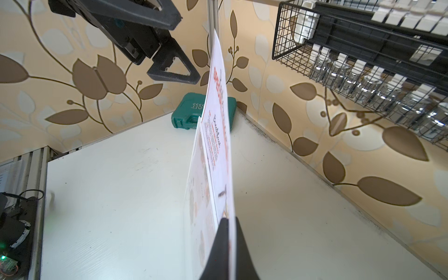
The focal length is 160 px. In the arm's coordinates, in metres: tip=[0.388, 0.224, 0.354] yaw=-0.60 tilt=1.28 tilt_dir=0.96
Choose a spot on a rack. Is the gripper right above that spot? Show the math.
Rack: pixel (409, 51)
Spot straight below the gripper: (228, 226)
Error right in the image ≈ 0.199 m
Error up in the image ≈ 0.152 m
Image right, in the arm's axes = (cos(yaw), sin(yaw)) = (cos(-0.60), sin(-0.60)) = (0.825, -0.565)
Image up, in the arm's axes = (-sin(yaw), cos(yaw)) = (0.565, 0.825)
Move = error right · image right + error up · image up = 0.199 · (0.825, -0.565) + 0.152 · (0.565, 0.825) = (0.250, 0.013) m
Target = tip + move = (0.388, 0.224) + (0.250, 0.013) = (0.638, 0.237) m
Length of the move = √(0.250² + 0.013²) = 0.250 m
Lined up (within 0.02 m)? 0.250 ≥ 0.02, so no
